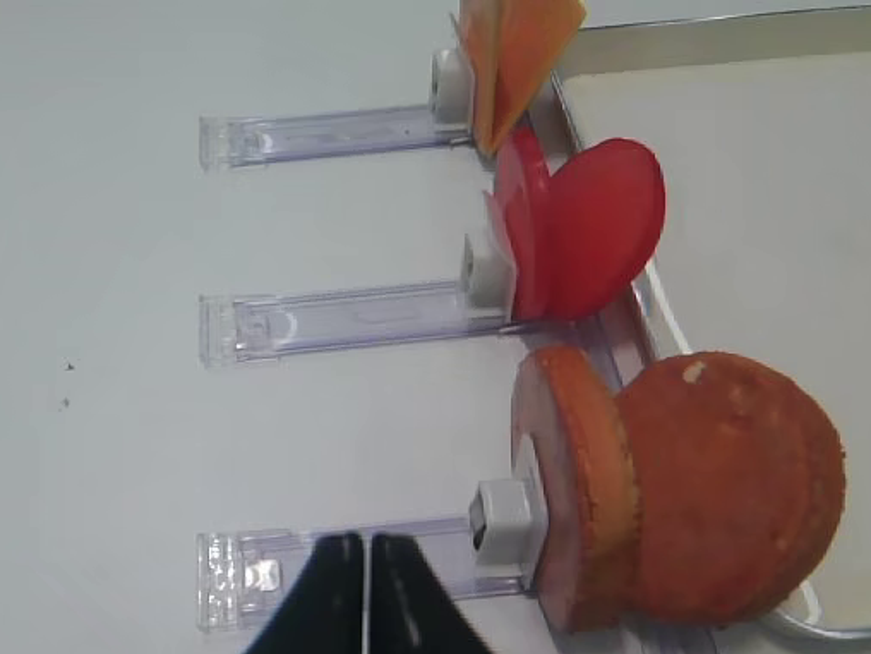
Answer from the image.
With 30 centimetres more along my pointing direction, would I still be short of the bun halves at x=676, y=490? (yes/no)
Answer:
No.
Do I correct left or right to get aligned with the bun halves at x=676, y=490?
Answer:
Right.
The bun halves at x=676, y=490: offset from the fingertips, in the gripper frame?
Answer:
Right 10.9 centimetres, down 7.3 centimetres and forward 15.1 centimetres.
